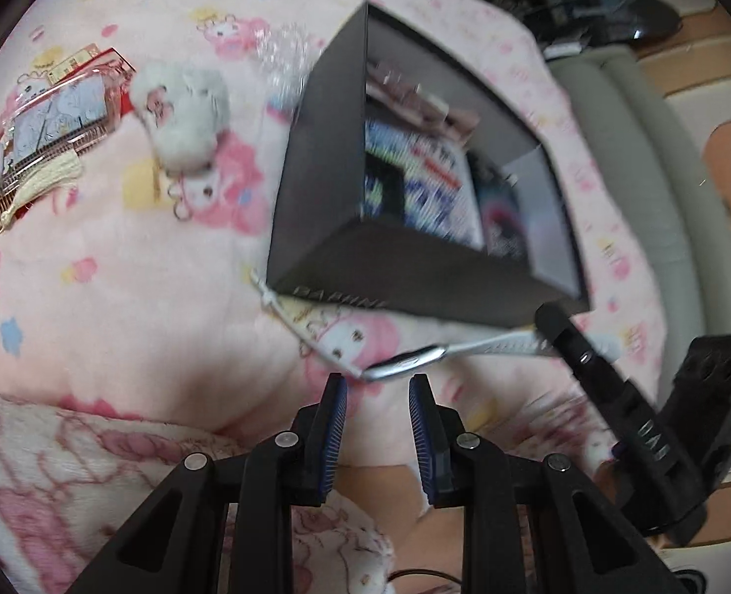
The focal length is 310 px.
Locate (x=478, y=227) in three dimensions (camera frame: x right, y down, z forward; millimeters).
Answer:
(109, -68, 277)

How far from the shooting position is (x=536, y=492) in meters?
0.060

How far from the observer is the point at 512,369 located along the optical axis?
0.295 metres

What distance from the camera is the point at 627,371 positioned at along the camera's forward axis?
401 mm

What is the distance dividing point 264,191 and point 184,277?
83mm

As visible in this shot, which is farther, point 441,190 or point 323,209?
point 441,190

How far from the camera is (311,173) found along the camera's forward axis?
15.1cm

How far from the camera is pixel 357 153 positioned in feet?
0.375

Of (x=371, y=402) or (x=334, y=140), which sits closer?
(x=334, y=140)

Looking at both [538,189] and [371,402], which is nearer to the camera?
[371,402]

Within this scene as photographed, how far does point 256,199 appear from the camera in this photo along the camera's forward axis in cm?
19.2

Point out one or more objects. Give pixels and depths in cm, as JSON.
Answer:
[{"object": "white watch", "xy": [408, 363], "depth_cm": 21.0}, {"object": "fluffy white keychain", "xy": [185, 117], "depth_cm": 13.6}, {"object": "pink cartoon-print blanket", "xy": [130, 280], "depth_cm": 13.3}, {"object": "black box", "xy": [323, 181], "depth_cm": 13.5}]

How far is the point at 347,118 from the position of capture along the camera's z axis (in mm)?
131

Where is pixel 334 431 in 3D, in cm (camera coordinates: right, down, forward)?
(-1.0, 4.3, 9.0)

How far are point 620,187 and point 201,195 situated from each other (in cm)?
109.5

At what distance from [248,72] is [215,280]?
19.5 cm

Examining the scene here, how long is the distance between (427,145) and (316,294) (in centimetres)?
18.5

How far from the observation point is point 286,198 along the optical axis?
18.0cm
